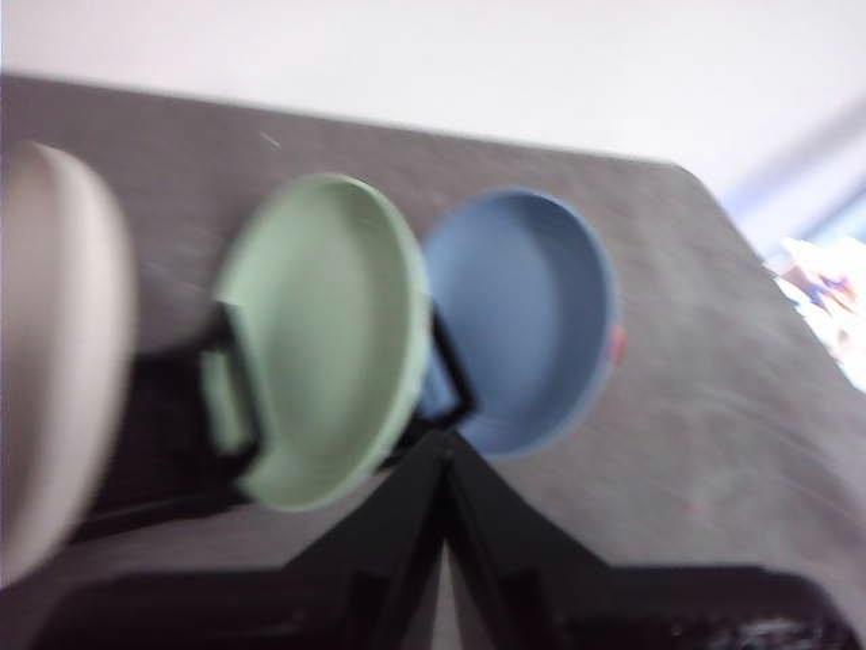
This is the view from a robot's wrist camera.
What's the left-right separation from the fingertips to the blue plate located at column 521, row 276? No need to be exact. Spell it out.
right by sixty-one millimetres

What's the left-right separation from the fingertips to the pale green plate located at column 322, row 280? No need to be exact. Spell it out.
left by eighty-one millimetres

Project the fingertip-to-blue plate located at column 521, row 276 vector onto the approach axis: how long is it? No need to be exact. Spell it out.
three hundred sixty-two millimetres

